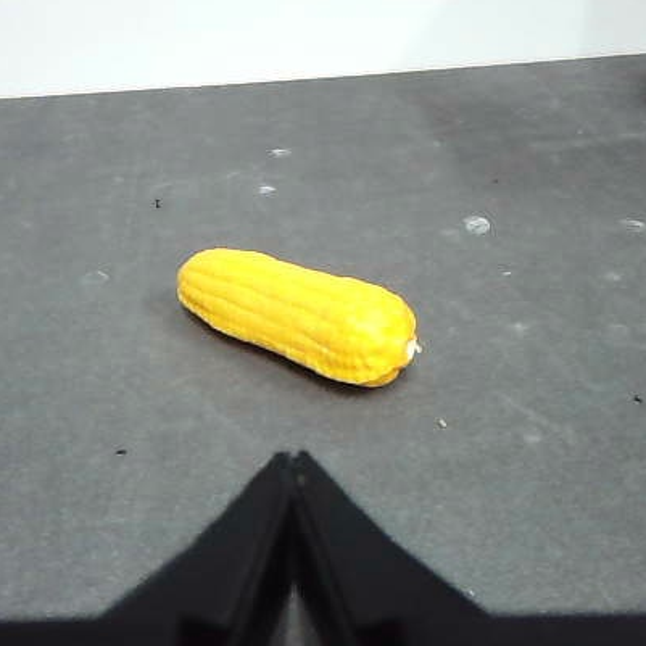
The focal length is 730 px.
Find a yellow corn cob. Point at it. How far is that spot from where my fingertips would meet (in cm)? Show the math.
Where the fingertips would meet: pixel (296, 504), depth ≈ 12.3 cm
Yellow corn cob: pixel (345, 327), depth ≈ 30.3 cm
Ahead = object depth − fingertip depth = 30.3 − 12.3 = 18.0 cm
Right of the fingertips ≈ 2.2 cm
Down from the fingertips ≈ -3.0 cm
Distance = √(ahead² + right² + down²) = √(18.0² + 2.2² + (-3.0)²) = 18.4 cm
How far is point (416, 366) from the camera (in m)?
0.337
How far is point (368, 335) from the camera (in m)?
0.299
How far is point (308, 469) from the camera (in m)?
0.121
